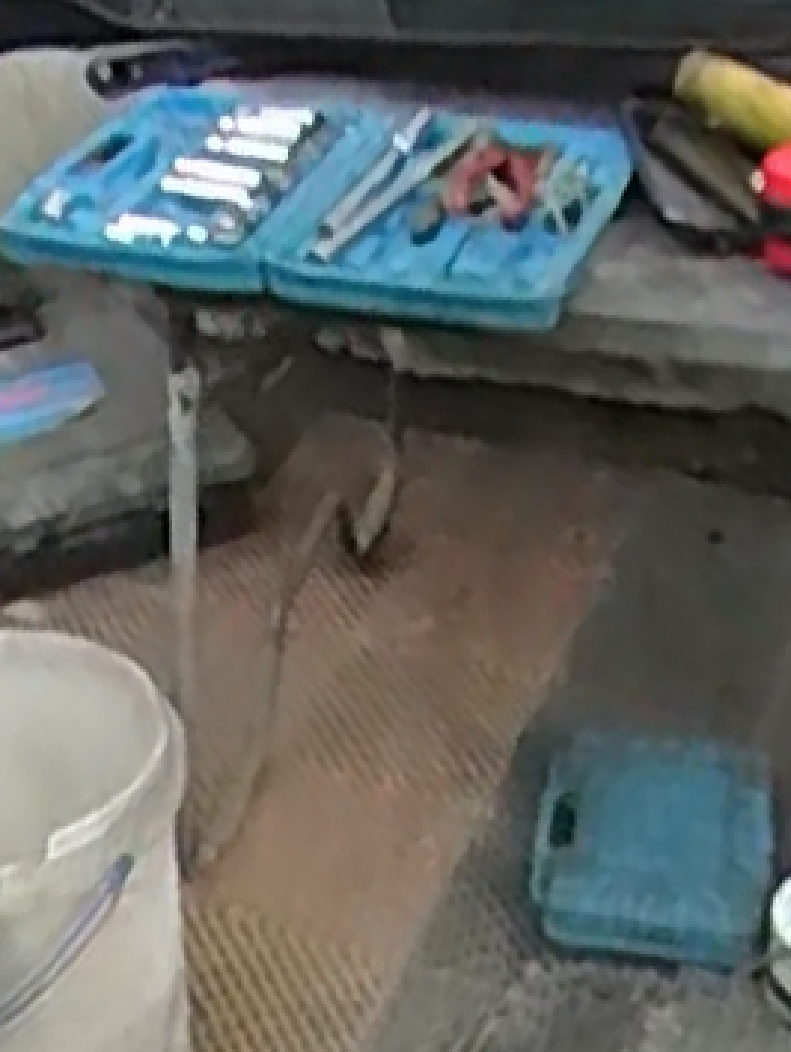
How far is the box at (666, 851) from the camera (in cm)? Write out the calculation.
Edges: (528, 860), (775, 860)
Actual size ~ 20.6 cm
Size in pixels = 775 - 528 = 247 px
Focal length ~ 1970 px
Distance = focal length * actual size / size in pixels = 1970 * 20.6 / 247 = 164.3 cm
